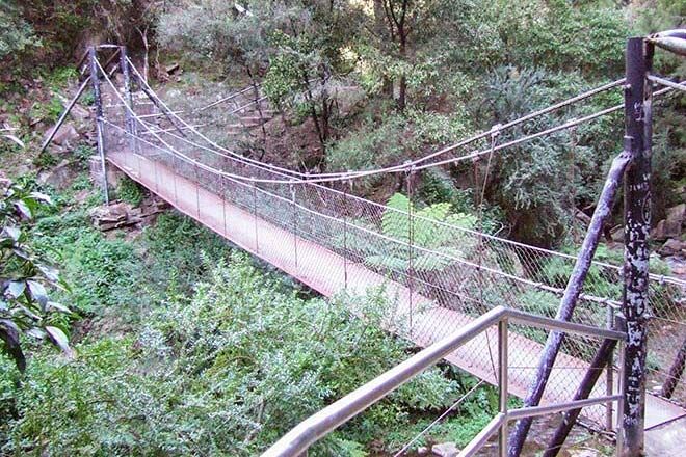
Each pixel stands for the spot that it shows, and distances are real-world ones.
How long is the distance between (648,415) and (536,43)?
6.43 meters

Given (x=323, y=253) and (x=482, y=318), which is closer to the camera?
(x=482, y=318)

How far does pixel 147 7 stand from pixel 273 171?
17.9ft

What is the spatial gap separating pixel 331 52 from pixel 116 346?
4.43 metres

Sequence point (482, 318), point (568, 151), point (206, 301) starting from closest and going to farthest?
point (482, 318) → point (206, 301) → point (568, 151)

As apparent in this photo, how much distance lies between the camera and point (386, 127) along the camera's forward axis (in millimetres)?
6250

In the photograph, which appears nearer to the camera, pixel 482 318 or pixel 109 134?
pixel 482 318

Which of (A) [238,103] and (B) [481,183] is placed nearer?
(B) [481,183]

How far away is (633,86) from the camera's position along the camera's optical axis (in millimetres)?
1601

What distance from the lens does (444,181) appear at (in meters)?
6.58

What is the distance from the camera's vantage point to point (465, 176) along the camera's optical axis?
6879 mm

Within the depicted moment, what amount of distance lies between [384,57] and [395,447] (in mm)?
3974

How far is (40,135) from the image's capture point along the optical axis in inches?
320

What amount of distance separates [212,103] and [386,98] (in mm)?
2228

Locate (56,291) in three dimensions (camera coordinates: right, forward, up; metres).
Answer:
(-2.89, 5.88, -0.63)

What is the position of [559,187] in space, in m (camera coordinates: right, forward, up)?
(2.35, 6.32, 0.44)

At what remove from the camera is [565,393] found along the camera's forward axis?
254 centimetres

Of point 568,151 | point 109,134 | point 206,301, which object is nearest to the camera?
point 206,301

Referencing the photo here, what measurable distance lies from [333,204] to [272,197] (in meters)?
0.51

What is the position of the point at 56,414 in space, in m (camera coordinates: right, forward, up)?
(-1.34, 2.73, -0.87)

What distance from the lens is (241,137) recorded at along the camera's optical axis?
24.6 feet

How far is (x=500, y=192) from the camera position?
6410 mm

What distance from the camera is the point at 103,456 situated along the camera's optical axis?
8.70 ft
